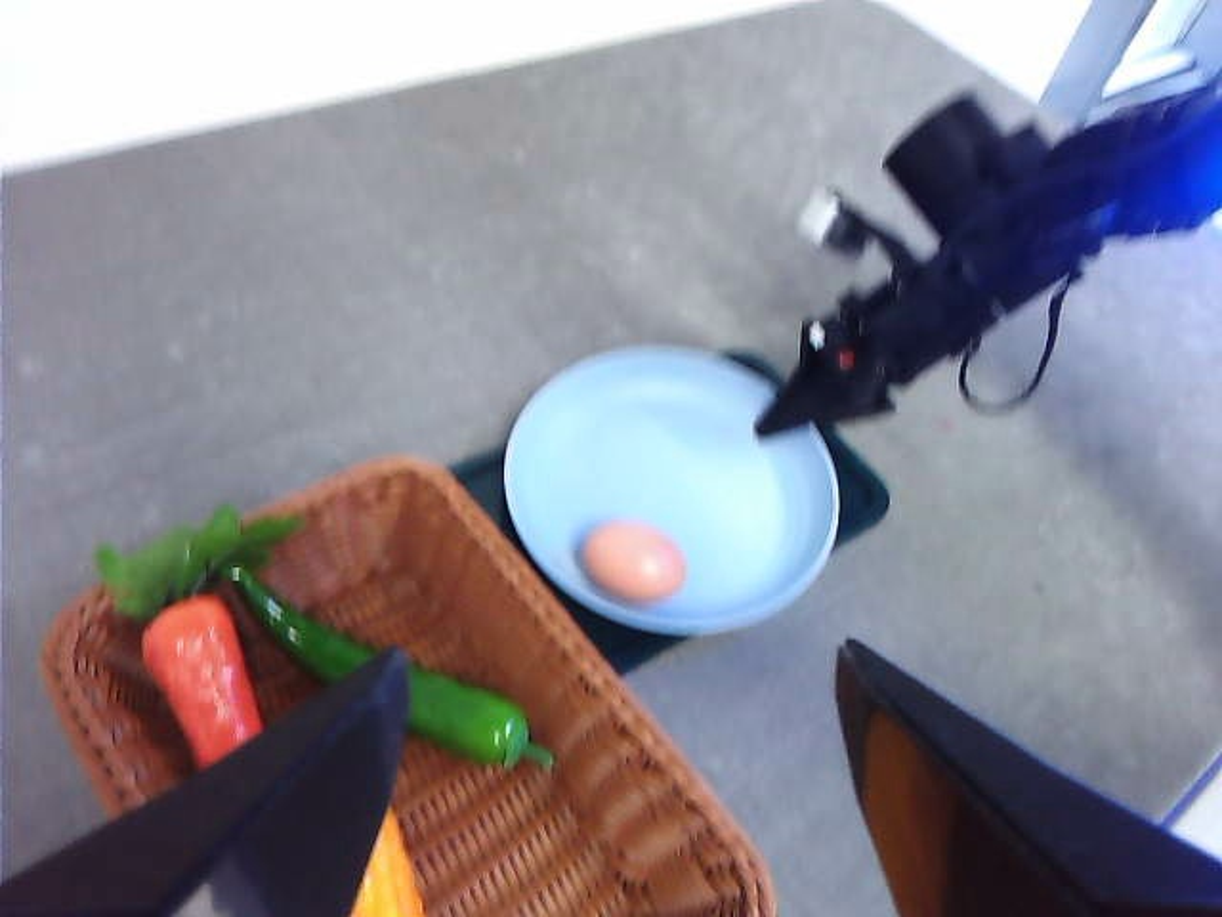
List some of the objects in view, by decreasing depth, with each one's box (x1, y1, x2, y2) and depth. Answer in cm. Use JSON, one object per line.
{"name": "light blue plate", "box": [504, 346, 838, 634], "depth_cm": 58.2}
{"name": "dark green tray", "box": [451, 353, 890, 672], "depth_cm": 57.9}
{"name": "brown basket", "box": [42, 458, 775, 917], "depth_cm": 47.7}
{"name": "pink oval object", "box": [580, 520, 685, 604], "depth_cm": 47.7}
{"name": "red vegetable", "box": [141, 594, 263, 768], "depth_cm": 37.4}

